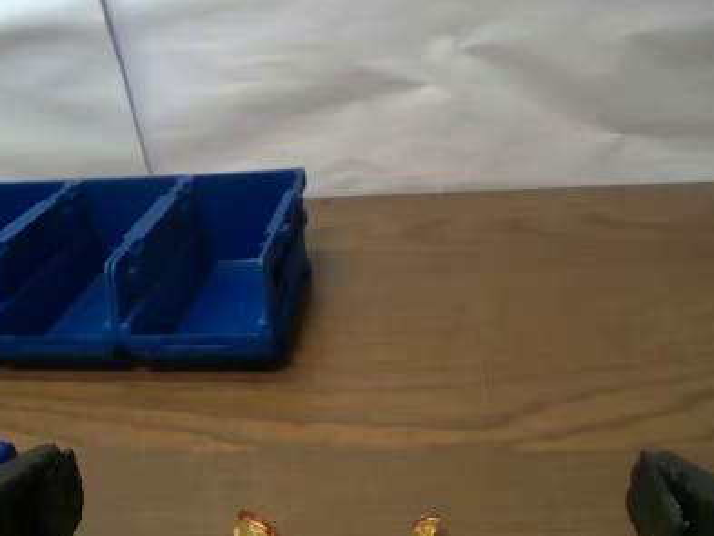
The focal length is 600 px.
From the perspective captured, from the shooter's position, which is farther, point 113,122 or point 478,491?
point 113,122

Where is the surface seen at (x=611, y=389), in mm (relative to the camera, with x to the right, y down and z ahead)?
(150, 72, 349)

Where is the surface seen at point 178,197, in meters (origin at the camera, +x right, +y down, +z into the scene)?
(-0.134, -0.053, 0.449)

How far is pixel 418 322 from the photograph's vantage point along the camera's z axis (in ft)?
1.388

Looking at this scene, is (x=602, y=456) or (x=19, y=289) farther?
(x=19, y=289)

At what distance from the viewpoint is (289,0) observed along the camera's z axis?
52.8 centimetres

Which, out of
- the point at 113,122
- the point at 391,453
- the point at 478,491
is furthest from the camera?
the point at 113,122

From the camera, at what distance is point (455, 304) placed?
44.0 cm

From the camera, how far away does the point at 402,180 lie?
0.605 meters

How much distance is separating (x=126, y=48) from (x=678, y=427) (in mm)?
546

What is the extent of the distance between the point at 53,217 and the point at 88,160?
0.615 feet

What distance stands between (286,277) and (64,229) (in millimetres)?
197

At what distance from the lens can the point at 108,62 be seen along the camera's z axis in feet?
1.858

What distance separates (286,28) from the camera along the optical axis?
540mm

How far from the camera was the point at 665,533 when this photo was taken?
3.47 inches

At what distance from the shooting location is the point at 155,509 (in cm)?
30.1

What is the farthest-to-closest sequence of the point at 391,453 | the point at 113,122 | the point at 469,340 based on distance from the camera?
the point at 113,122 → the point at 469,340 → the point at 391,453

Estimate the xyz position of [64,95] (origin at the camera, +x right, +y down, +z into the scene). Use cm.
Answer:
(-28.9, -17.0, 58.7)

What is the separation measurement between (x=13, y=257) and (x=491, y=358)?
333 mm

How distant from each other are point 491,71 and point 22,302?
0.432 meters

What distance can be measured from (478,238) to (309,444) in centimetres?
26.4

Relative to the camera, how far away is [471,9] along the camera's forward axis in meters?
0.520

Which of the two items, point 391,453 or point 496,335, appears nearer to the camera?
point 391,453
